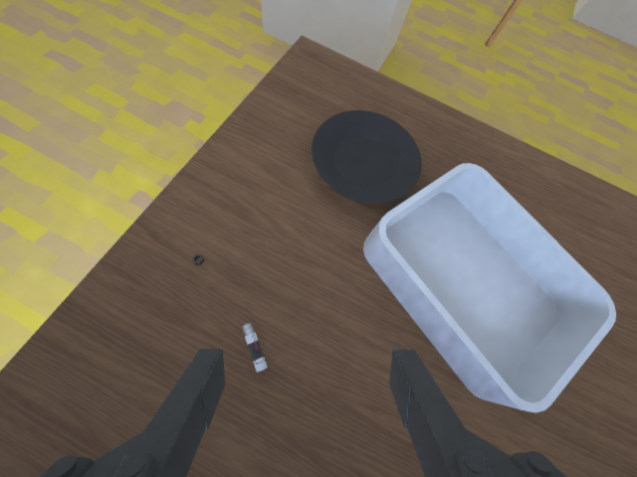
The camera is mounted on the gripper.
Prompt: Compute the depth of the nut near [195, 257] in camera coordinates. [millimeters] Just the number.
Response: 291

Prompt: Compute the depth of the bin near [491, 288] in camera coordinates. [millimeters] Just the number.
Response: 320

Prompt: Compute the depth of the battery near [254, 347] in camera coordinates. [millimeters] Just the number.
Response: 261

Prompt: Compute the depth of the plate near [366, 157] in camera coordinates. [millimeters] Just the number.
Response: 364

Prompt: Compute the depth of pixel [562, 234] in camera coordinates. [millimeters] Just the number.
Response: 364

